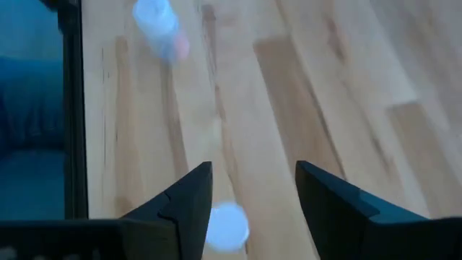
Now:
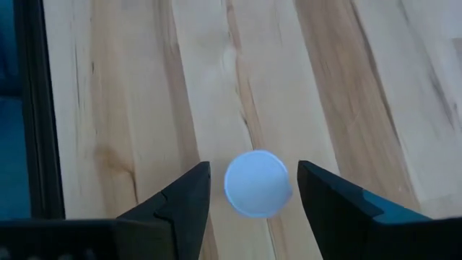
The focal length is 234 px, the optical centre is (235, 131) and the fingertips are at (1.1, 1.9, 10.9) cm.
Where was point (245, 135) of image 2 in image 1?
[229, 186]
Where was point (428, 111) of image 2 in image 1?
[371, 165]
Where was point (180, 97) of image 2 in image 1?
[180, 158]
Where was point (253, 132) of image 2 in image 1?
[235, 184]
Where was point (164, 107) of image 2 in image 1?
[168, 166]
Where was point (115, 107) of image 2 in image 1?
[131, 169]
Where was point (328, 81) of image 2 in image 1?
[292, 143]
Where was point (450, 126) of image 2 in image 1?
[388, 176]
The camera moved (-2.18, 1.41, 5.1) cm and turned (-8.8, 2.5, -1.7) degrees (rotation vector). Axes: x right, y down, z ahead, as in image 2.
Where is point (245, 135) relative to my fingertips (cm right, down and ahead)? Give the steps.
Match in image 1: (229, 186)
Lens distortion: small
Without the rotation = (229, 186) rotated by (8.8, -2.5, 1.7) degrees = (218, 149)
Disparity in x = 218 - 245 = -27 px
Pixels from centre = 218 - 235 = -17 px
Depth = (focal length * move right - pixels from centre * move ahead) / disparity = (234 * (-2.18) - (-17) * 5.1) / (-27) = (-510.12 - (-86.7)) / (-27) = -423.42 / (-27) = 15.7 cm
Right of the camera = (x - centre x) * depth / focal length = (245 - 235) * 15.7 / 234 = 0.7 cm
Down from the camera = (y - centre y) * depth / focal length = (135 - 131) * 15.7 / 234 = 0.3 cm
From the fingertips = (right, down, depth) - fingertips = (0.7, 0.3, 15.7) - (1.1, 1.9, 10.9) = (-0.4, -1.6, 4.8) cm
Between the fingers? no
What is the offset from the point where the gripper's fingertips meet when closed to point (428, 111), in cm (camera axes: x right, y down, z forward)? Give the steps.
Match in image 1: (371, 165)
Lens distortion: small
Without the rotation = (371, 165) rotated by (8.8, -2.5, 1.7) degrees = (356, 132)
Disparity in x = 356 - 428 = -72 px
Pixels from centre = 356 - 235 = 121 px
Depth = (focal length * move right - pixels from centre * move ahead) / disparity = (234 * (-2.18) - 121 * 5.1) / (-72) = (-510.12 - 617.1) / (-72) = -1127.22 / (-72) = 15.7 cm
Right of the camera ~ 13.1 cm
Down from the camera ~ -1.3 cm
From the fingertips = (right, down, depth) - fingertips = (13.1, -1.3, 15.7) - (1.1, 1.9, 10.9) = (12.0, -3.2, 4.8) cm
Between the fingers? no
